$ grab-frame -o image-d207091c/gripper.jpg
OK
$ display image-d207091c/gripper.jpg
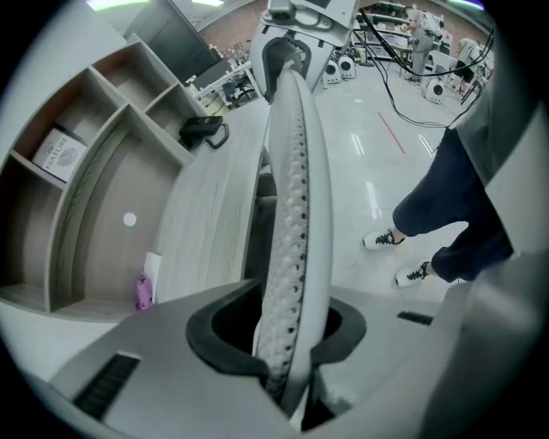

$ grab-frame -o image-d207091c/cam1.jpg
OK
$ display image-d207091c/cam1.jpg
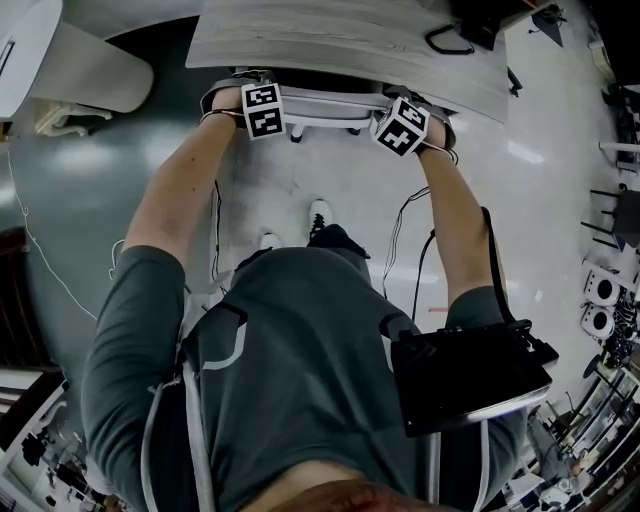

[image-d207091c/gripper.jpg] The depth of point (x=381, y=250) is 27.2 inches.
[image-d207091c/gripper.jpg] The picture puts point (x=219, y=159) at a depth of 15.7 inches.
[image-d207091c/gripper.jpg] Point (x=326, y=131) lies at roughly 46.4 inches from the camera.
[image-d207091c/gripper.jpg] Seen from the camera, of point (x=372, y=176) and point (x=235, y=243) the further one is point (x=372, y=176).
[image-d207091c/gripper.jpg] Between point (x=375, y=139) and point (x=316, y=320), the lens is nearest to point (x=316, y=320).
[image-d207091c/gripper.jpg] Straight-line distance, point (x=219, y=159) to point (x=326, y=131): 51.8 inches.
